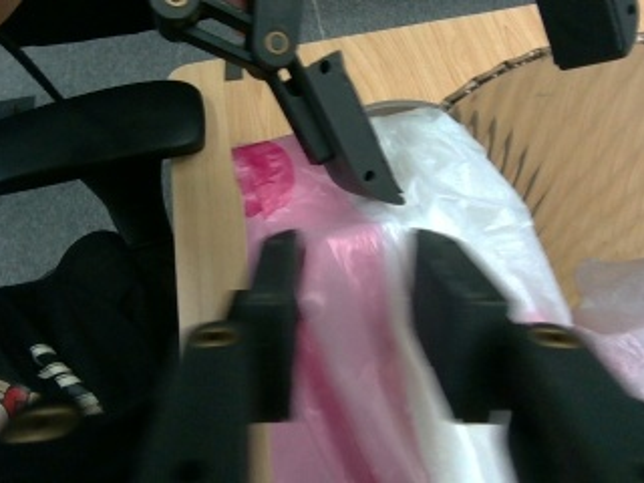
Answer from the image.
From the camera's point of view, is pixel (270, 327) or pixel (135, 387) farther away?
Answer: Pixel (135, 387).
What depth does the camera see pixel (9, 268) at? Report lengths in m.
Answer: 1.070 metres.
Quick one: depth of pixel (89, 377)? Report lengths in m.
Answer: 0.348 metres.
Verify: pixel (508, 349) has smaller depth from the camera than pixel (5, 365).
Answer: Yes.
Please report the distance between the lens and pixel (153, 341). Report lengths in m.
Answer: 0.389 metres.
Between pixel (135, 387) and pixel (5, 365), what's the distance? Report lengths in m.
Answer: 0.101 metres.
How much distance lies between pixel (508, 349) and pixel (9, 268), point to point? Report lengths in m.
Answer: 1.284 metres.
